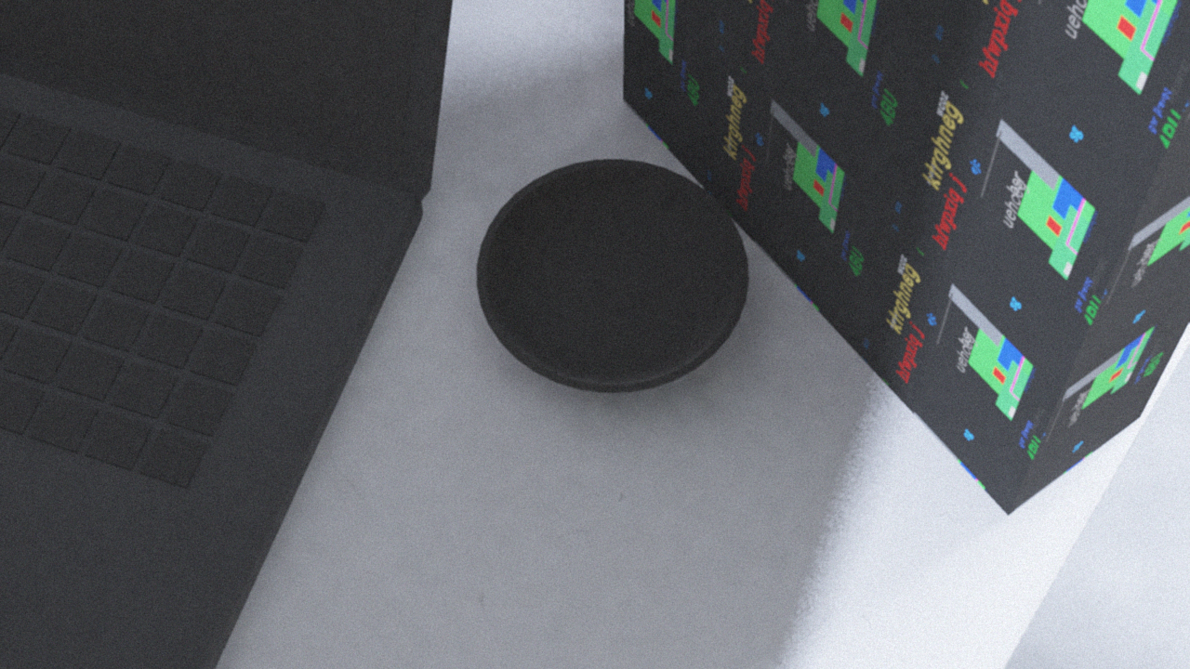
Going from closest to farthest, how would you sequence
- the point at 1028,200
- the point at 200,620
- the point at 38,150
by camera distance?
the point at 1028,200 < the point at 200,620 < the point at 38,150

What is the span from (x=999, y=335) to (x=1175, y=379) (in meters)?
0.839

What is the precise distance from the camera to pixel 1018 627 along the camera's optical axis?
24.10 inches

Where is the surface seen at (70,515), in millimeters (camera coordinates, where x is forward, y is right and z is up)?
(619, -162, -56)

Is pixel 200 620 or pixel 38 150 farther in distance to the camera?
pixel 38 150

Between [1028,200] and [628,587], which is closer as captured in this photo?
[1028,200]

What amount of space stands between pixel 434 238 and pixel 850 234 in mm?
149

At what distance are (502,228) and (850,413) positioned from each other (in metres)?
0.129

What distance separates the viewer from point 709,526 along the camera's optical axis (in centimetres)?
62.9

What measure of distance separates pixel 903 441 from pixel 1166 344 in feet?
0.302

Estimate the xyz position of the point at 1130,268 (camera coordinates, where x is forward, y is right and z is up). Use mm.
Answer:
(505, 135, 17)

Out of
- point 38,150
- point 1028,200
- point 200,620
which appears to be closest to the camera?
point 1028,200

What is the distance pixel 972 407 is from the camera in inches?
23.91

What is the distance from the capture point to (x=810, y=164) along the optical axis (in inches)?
23.99

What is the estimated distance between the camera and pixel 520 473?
0.638 metres

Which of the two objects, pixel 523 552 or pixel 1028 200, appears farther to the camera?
pixel 523 552

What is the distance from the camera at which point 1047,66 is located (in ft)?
1.551

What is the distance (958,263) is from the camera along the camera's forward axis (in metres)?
0.564

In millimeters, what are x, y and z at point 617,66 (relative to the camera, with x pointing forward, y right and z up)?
(716, 8, 96)

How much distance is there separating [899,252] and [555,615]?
0.500 ft

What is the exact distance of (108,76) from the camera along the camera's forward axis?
68.7 centimetres

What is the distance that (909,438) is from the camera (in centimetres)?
64.4

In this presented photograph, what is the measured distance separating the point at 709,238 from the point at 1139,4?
25.0 cm
